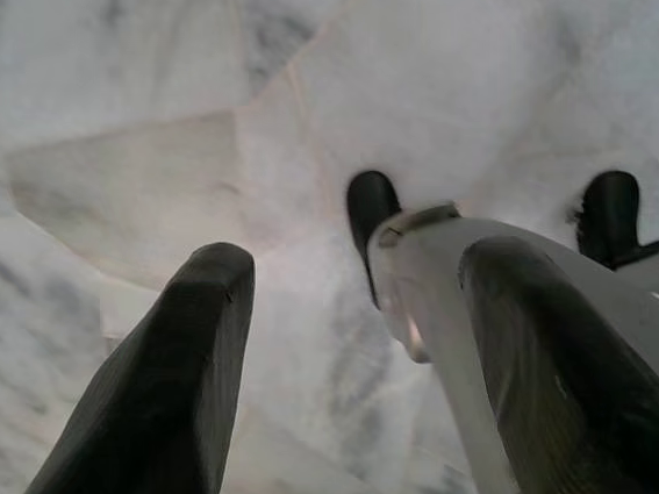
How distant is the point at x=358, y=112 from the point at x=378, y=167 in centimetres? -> ~7.8 cm
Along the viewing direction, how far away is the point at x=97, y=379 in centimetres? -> ~6.2 cm
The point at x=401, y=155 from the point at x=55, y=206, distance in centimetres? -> ~49.5 cm
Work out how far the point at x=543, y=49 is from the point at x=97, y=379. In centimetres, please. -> ~66.4 cm
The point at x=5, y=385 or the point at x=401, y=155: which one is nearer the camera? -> The point at x=401, y=155
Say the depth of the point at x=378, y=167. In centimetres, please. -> ~62.6 cm
